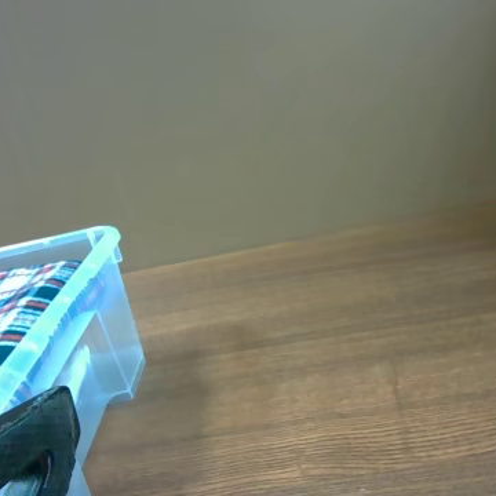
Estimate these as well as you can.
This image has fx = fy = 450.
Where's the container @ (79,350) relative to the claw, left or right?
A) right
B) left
B
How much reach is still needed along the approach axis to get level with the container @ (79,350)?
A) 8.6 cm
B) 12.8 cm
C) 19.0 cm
C
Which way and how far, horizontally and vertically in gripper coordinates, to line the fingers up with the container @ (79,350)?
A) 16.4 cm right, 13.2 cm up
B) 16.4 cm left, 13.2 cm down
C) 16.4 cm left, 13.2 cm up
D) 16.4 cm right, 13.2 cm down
B
